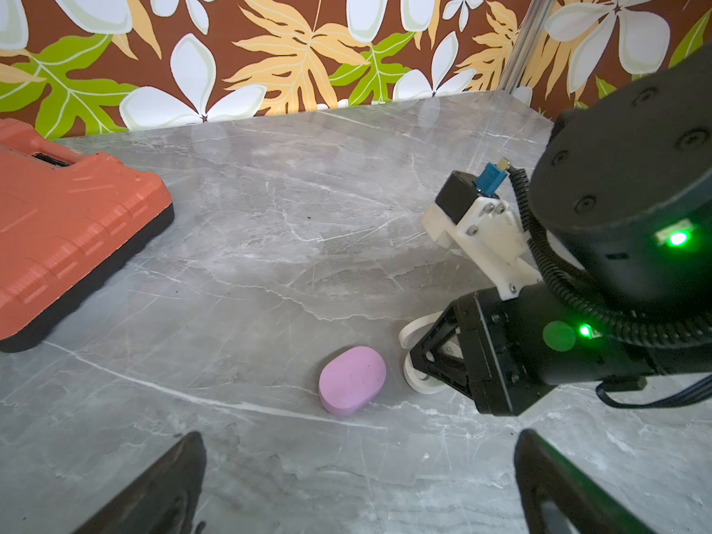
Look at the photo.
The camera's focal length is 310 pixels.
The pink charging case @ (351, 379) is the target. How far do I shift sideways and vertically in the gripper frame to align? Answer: left: 3 millimetres, down: 96 millimetres
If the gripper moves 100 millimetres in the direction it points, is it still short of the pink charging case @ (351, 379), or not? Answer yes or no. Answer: yes
